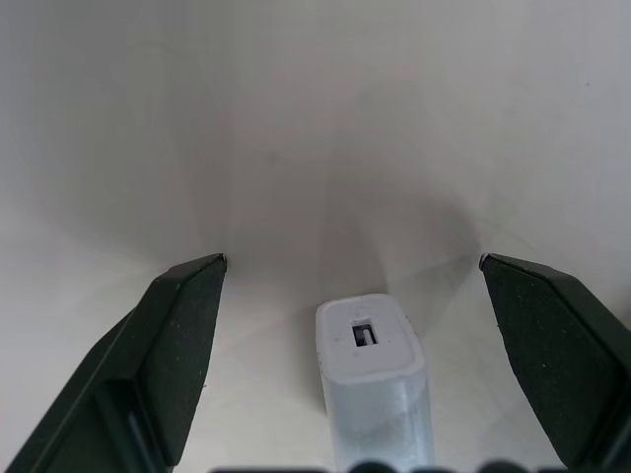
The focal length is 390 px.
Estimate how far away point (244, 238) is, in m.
0.11
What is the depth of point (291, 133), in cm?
9.8
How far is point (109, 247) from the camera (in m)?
0.11
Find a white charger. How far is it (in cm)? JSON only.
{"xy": [373, 370], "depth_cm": 8.8}
